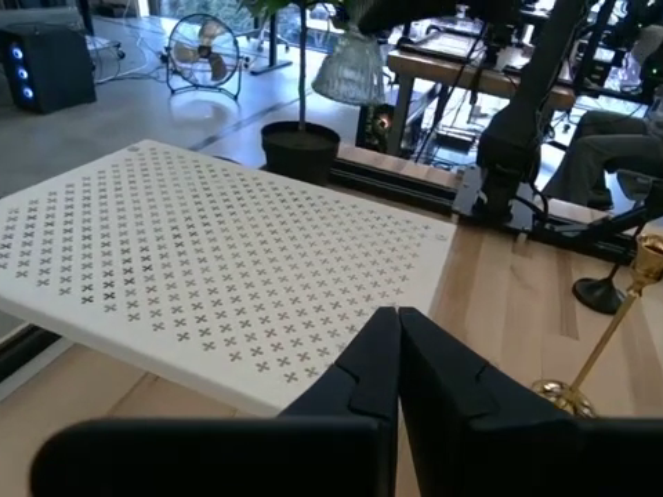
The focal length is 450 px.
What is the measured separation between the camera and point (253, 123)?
356.2 cm

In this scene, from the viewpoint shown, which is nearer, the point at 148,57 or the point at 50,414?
the point at 50,414

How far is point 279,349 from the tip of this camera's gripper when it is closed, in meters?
0.15

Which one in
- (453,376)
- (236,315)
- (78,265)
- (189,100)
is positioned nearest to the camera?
(453,376)

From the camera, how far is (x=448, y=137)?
3074mm

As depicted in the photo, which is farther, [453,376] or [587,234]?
[587,234]

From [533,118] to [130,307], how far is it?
59.2 cm

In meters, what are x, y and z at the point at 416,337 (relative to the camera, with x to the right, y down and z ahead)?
(0.017, 0.017, 0.086)

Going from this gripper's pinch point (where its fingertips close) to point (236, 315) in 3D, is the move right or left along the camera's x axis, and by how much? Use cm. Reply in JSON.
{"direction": "left", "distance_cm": 7.2}

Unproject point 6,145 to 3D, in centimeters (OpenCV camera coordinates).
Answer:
(-195.0, -61.8, 278.9)

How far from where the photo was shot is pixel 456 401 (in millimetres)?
61

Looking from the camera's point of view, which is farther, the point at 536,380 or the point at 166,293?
the point at 536,380

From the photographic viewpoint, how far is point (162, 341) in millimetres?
243

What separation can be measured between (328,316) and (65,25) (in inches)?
156.32

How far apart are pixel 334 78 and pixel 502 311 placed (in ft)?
1.12

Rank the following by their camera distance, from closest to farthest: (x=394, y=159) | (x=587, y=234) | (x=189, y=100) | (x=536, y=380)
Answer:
1. (x=536, y=380)
2. (x=587, y=234)
3. (x=394, y=159)
4. (x=189, y=100)

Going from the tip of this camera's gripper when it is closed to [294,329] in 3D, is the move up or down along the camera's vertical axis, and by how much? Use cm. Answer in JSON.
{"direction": "down", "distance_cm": 2.7}

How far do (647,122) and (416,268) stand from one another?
2.49 m

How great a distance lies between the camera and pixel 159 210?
0.36m

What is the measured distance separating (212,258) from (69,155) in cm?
293.1

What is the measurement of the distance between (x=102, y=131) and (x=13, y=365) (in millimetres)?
3140

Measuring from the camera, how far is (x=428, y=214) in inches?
29.44

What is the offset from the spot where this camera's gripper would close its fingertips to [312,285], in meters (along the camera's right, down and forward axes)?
(-0.029, 0.004, 0.190)

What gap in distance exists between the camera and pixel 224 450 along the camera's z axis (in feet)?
0.12

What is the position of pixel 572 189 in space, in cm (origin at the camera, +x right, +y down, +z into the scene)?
(130.8, -31.9, 234.8)

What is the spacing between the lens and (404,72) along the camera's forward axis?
2.04 metres

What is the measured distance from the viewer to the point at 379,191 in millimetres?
779
